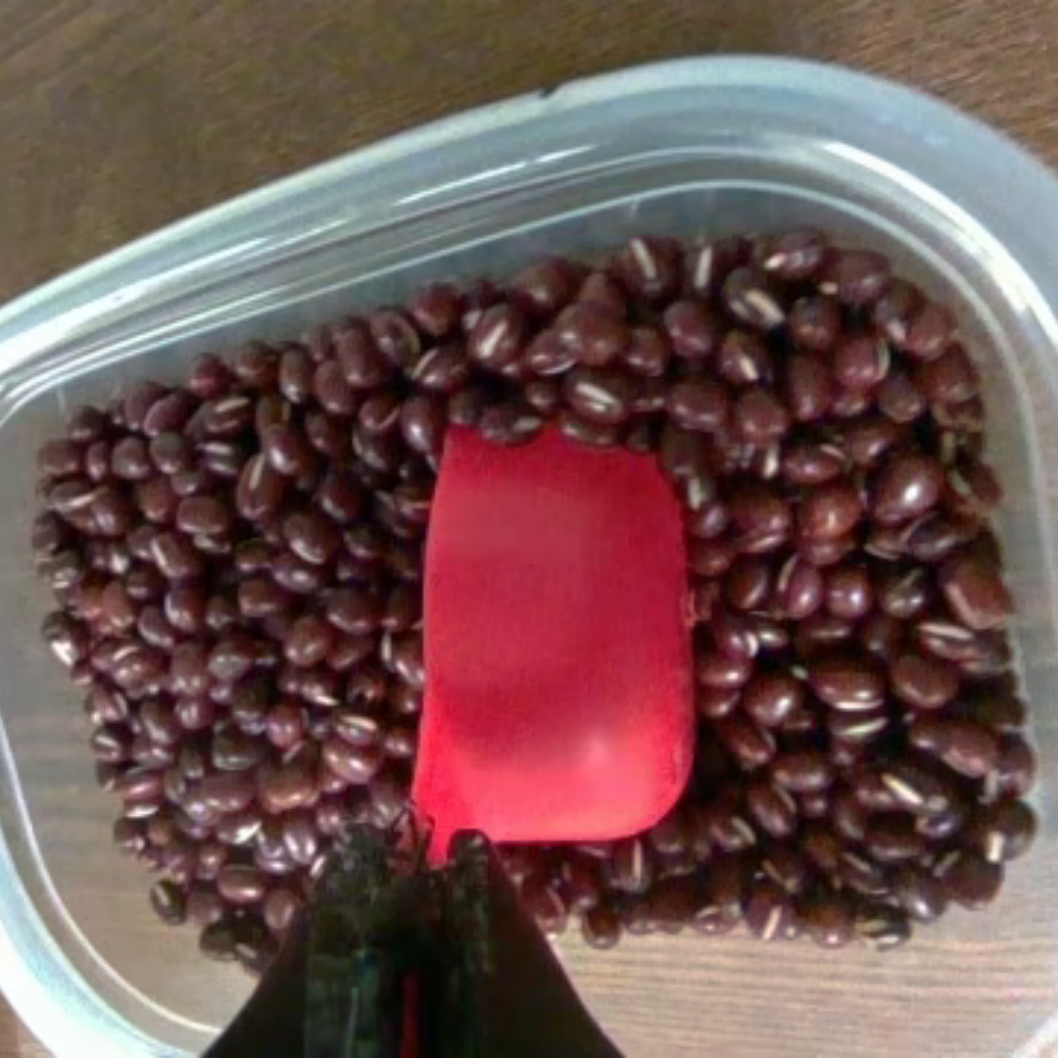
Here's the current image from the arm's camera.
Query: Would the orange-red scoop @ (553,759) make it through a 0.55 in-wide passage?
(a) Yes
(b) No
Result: b
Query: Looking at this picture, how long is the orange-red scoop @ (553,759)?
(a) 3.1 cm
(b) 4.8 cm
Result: b
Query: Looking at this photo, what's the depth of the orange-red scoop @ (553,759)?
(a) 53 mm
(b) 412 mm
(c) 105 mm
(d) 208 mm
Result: c
